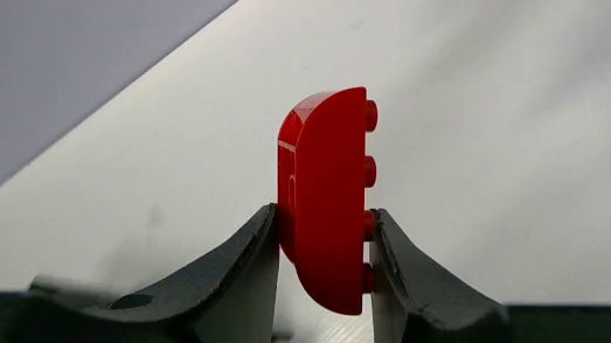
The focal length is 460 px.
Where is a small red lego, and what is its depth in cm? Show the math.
Location: (326, 169)
Edge pixels: (324, 305), (328, 93)
Apparent span = √((328 − 324)² + (305 − 93)²) = 212 px
True span ≈ 5.8 cm
Depth = focal length × true span ÷ apparent span = 460 × 5.8 ÷ 212 = 12.6 cm
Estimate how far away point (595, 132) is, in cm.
46.9
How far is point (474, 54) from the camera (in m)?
0.522
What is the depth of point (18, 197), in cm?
54.0
